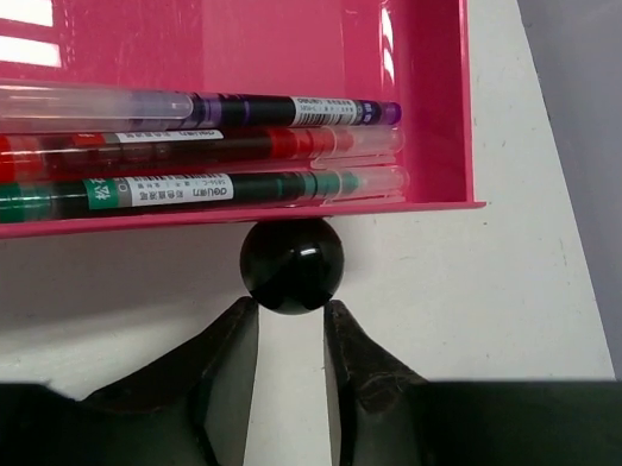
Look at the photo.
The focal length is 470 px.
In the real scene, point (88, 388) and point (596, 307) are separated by 0.49 meters, point to point.
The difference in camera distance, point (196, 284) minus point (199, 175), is 0.05 meters.
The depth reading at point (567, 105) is 0.52 meters.
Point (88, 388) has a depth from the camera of 0.15 meters.
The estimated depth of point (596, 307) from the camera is 0.47 meters.
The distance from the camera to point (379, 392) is 0.07 meters.
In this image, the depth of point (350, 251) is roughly 0.25 meters.
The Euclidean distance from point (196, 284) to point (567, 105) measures 0.49 meters.
